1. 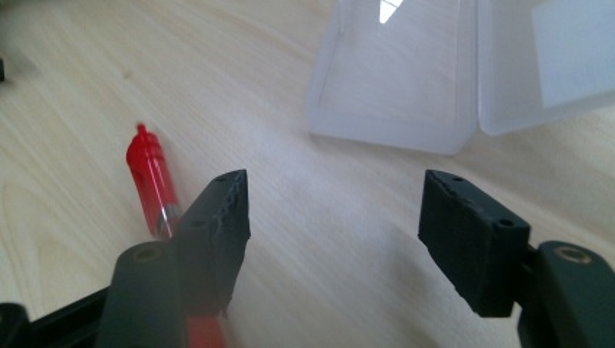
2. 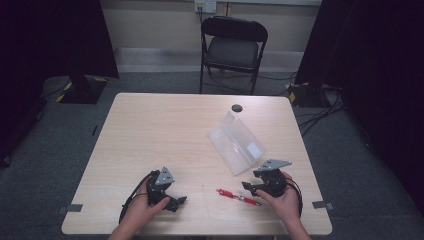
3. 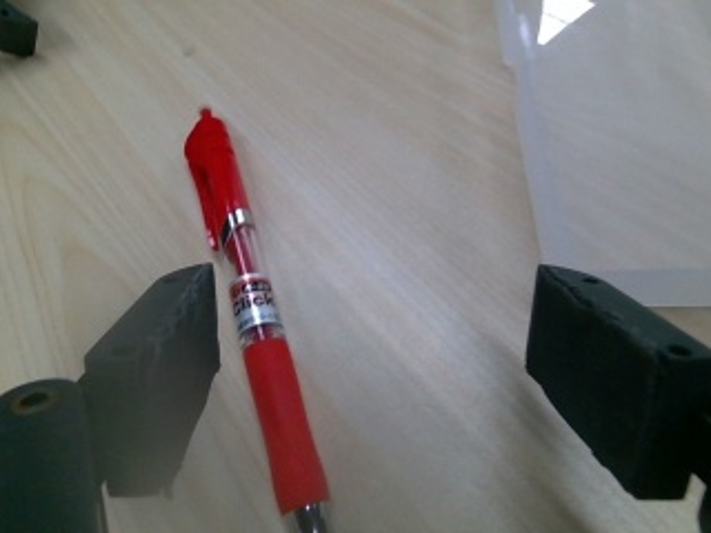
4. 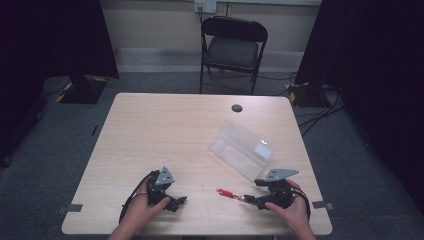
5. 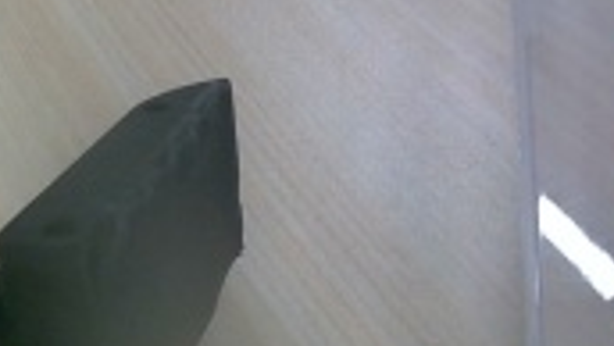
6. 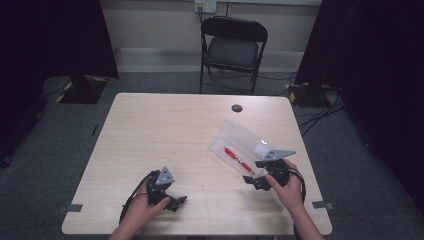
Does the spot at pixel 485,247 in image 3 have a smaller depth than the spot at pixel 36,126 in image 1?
Yes
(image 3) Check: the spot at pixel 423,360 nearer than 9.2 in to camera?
Yes
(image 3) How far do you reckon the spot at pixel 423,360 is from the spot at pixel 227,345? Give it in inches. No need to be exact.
2 in
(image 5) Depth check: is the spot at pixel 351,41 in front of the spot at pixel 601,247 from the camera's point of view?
No
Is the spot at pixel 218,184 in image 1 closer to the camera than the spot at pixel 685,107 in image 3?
Yes
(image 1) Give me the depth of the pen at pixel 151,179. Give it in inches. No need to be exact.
5 in
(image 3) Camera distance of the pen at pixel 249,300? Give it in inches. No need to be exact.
5 in
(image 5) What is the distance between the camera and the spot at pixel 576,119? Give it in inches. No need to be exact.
6 in
